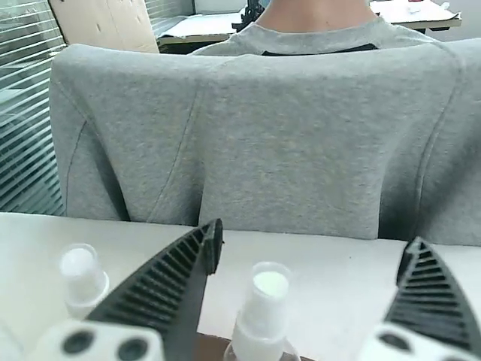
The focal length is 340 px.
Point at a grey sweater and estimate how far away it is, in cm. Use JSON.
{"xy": [255, 135], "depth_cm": 30.1}
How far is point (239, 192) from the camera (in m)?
0.344
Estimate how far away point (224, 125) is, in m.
0.302
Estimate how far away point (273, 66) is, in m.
0.275
